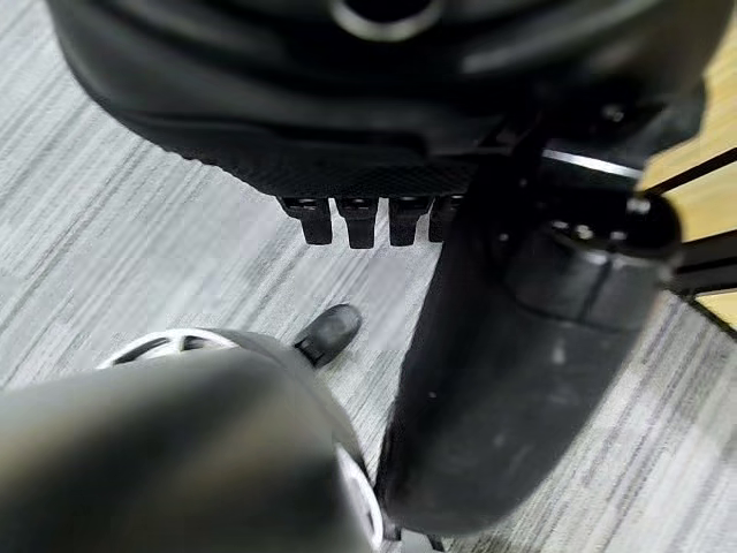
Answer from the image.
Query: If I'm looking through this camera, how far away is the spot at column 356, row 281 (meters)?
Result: Roughly 0.619 m from the viewpoint.
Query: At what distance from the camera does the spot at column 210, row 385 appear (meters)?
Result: Roughly 0.139 m from the viewpoint.
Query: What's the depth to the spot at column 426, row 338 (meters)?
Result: Looks like 0.062 m.
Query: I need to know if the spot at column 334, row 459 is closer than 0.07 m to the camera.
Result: no
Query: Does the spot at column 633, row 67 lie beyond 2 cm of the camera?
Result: yes
